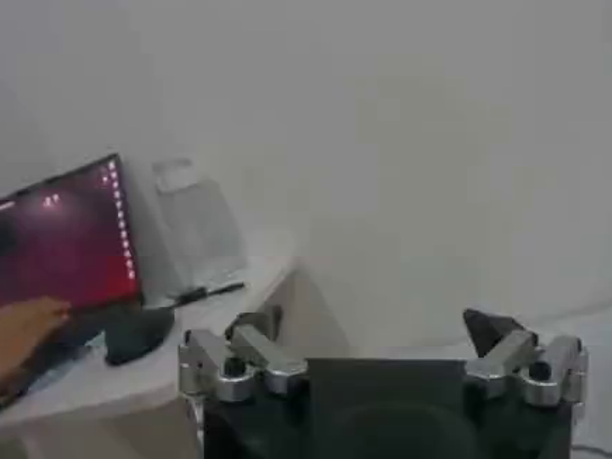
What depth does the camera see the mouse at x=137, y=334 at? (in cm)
The mouse at x=137, y=334 sits about 52.1 cm away.
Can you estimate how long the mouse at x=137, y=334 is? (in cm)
8.1 cm.
